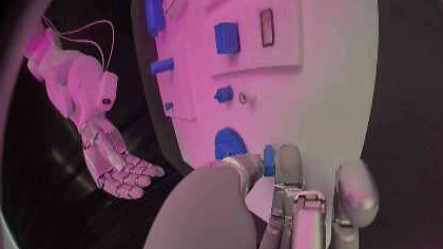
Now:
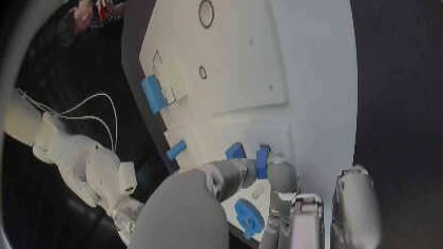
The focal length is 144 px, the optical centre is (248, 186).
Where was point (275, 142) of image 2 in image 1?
[279, 8]
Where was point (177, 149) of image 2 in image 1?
[163, 65]
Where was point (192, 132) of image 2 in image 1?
[184, 45]
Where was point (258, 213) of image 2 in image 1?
[243, 143]
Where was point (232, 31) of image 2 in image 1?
out of view
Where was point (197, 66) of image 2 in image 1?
out of view
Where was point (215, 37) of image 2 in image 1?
out of view
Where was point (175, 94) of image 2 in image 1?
out of view
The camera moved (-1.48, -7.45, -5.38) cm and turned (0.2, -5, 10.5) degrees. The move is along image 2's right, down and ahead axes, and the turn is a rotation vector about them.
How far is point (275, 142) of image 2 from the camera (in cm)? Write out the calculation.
In image 1: (279, 8)
Lens distortion: too large to triangulate
Estimated depth ≈ 12.5 cm
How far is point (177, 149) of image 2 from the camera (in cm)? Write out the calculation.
In image 1: (163, 65)
Lens distortion: too large to triangulate
Estimated depth ≈ 24.2 cm
